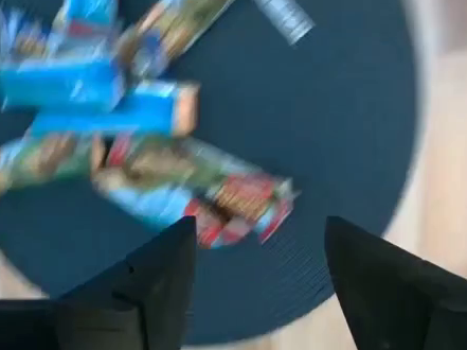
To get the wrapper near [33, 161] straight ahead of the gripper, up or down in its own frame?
down
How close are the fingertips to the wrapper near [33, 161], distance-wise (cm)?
21.7 cm
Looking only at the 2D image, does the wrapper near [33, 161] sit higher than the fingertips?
yes
